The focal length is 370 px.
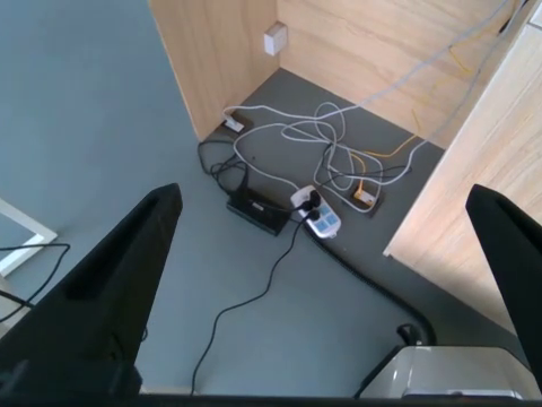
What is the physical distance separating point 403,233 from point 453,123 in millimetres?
435

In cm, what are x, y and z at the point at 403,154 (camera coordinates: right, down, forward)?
(43.0, -15.8, 119.7)

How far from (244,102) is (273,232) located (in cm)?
49.8

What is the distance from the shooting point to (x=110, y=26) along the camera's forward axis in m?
1.55

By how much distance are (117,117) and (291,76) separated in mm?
613

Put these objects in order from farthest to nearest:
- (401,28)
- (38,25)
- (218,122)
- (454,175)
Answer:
(38,25)
(218,122)
(401,28)
(454,175)

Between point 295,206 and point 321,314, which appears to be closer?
point 321,314

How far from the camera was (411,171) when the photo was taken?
1.17m

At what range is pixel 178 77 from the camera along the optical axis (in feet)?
3.49

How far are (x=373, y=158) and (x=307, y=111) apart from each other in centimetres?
28.0

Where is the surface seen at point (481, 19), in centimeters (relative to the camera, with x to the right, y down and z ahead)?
(49.4, -42.9, 85.9)

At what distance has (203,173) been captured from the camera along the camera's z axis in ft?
4.00

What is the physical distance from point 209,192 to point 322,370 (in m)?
0.60

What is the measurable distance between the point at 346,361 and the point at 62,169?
3.362ft

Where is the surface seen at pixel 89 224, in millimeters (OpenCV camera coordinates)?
(-523, 62, 1156)

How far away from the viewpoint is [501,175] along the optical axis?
0.60 m

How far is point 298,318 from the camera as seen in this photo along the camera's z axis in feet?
3.29

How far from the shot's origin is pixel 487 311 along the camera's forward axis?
0.94 meters

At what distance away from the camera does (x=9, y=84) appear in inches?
56.08

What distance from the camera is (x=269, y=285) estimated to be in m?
1.05

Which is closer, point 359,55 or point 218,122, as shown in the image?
point 359,55

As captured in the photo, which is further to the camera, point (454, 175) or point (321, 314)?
point (321, 314)

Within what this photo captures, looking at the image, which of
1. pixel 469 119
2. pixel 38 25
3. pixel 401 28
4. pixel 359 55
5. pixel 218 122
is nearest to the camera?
pixel 469 119
